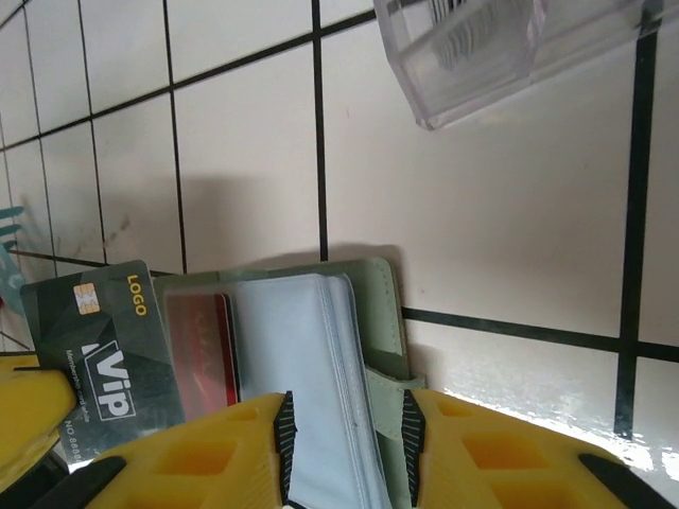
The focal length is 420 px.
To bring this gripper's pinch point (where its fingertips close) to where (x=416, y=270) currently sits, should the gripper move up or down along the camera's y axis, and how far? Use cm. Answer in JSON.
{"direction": "up", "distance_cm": 3.0}

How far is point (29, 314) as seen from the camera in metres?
0.158

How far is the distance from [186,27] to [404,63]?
12.7cm

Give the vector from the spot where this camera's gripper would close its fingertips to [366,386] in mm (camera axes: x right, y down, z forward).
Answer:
(7, 9, 48)

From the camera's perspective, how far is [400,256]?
0.143 meters

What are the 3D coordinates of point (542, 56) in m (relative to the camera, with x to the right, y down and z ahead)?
(0.053, -0.053, 0.108)

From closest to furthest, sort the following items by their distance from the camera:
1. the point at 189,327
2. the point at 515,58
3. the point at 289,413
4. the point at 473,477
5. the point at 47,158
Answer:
the point at 473,477, the point at 289,413, the point at 515,58, the point at 189,327, the point at 47,158

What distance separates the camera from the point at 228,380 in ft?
0.634

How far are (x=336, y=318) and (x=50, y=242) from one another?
32.4cm

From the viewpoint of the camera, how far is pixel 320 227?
163 millimetres

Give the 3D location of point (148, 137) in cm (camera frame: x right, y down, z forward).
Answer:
(-10.8, -6.9, 23.5)

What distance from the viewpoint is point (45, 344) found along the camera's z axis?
0.519 feet

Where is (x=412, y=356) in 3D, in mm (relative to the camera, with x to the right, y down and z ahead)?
(25, 34, 144)

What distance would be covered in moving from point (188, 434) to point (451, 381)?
0.091 meters

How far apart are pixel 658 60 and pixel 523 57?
3.0 centimetres

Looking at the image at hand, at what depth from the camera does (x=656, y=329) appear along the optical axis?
10.1 centimetres

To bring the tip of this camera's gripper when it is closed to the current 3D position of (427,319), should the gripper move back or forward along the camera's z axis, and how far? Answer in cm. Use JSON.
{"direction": "forward", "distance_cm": 4.6}

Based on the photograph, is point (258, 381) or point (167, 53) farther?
point (167, 53)

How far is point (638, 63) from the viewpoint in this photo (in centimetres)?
9.7

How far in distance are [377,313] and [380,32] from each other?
94 millimetres

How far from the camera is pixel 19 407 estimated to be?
14.8 centimetres

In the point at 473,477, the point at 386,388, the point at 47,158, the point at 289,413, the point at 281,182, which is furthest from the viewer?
the point at 47,158

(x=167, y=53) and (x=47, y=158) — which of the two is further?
(x=47, y=158)

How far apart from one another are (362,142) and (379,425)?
0.098 metres

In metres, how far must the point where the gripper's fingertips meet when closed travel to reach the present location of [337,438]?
0.073

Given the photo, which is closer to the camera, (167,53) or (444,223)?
(444,223)

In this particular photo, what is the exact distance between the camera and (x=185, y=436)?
2.78 inches
